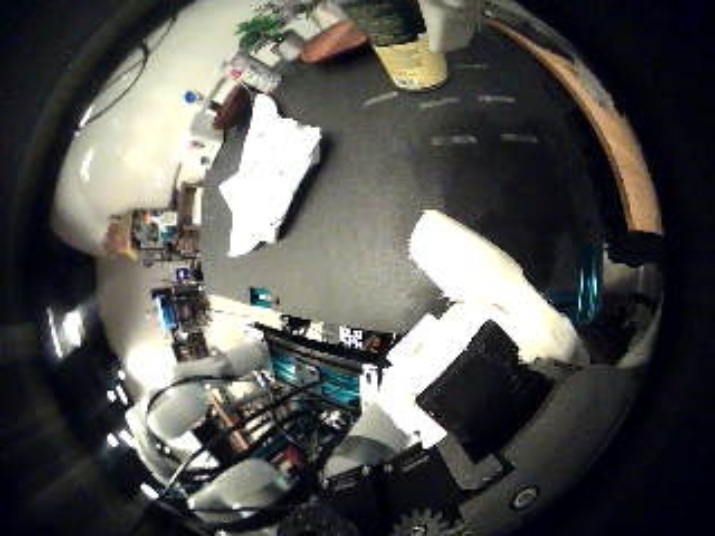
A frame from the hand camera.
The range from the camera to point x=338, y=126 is 21.1 centimeters.
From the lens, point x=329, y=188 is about 22.0 centimeters away.
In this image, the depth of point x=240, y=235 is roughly 30.1 centimeters.
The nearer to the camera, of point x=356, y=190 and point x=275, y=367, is point x=356, y=190.
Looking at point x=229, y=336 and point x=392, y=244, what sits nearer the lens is point x=392, y=244.
